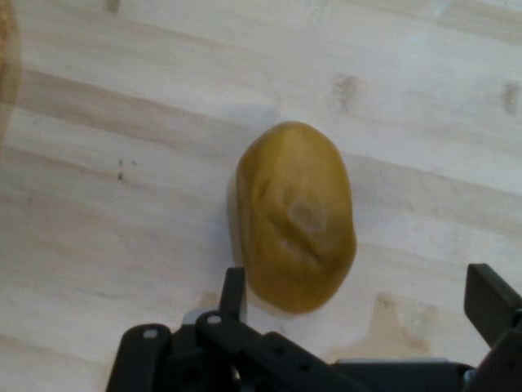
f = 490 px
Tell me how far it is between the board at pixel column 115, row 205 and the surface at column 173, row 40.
About 10.8 centimetres apart.
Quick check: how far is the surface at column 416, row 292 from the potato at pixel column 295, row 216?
Around 9.2 centimetres, point to point.
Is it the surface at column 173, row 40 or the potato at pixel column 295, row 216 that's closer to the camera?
The nearer one is the potato at pixel column 295, row 216.
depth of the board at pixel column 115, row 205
Close to 27.5 centimetres.
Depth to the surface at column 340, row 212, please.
Close to 22.3 centimetres.
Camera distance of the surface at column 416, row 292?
About 26.5 centimetres.
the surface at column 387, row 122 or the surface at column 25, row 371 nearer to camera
The nearer one is the surface at column 25, row 371.
